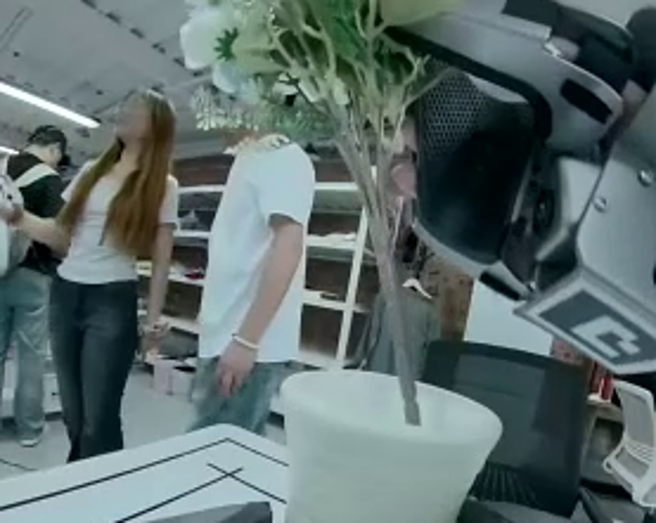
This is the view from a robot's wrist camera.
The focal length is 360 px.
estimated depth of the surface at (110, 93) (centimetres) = 352.5
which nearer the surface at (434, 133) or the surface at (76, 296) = surface at (434, 133)
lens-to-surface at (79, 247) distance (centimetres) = 112.8
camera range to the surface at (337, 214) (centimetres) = 318.3
